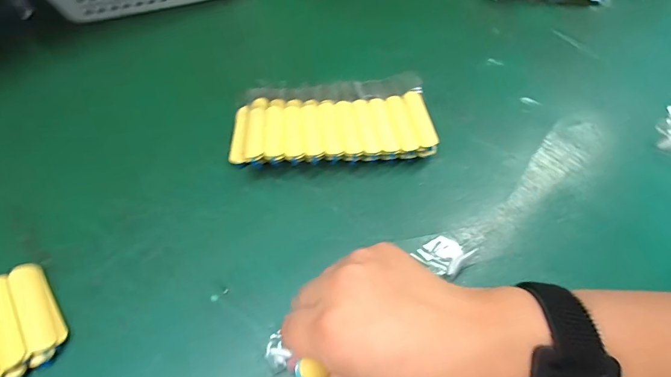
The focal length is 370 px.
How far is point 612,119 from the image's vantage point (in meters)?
0.346

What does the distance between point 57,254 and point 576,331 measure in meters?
0.316

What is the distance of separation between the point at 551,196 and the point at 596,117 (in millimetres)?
107

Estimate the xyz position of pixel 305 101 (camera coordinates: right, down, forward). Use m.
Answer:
(-0.027, -0.078, 0.335)

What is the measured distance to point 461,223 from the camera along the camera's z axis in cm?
28.9

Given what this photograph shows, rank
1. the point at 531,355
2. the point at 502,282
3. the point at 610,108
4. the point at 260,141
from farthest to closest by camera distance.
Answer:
1. the point at 610,108
2. the point at 260,141
3. the point at 502,282
4. the point at 531,355

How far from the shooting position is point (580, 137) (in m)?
0.336

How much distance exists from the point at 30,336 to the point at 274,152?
7.45 inches

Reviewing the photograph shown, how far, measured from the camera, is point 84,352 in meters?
0.229

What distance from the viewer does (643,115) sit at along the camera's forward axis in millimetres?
350

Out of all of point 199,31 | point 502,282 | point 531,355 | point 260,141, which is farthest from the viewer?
point 199,31

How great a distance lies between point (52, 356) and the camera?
225 millimetres

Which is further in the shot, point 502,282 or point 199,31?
point 199,31

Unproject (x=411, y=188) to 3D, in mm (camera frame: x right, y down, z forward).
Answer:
(62, 0, 303)

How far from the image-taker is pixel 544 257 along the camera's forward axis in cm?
27.3

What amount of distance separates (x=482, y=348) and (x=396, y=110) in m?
0.213

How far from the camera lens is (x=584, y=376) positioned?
0.500 ft

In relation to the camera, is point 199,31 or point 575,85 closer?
point 575,85

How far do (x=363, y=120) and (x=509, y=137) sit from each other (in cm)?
13.5

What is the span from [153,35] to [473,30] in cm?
36.6

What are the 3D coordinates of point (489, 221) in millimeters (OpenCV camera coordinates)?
(119, 25, 290)

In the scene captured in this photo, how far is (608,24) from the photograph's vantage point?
0.433m
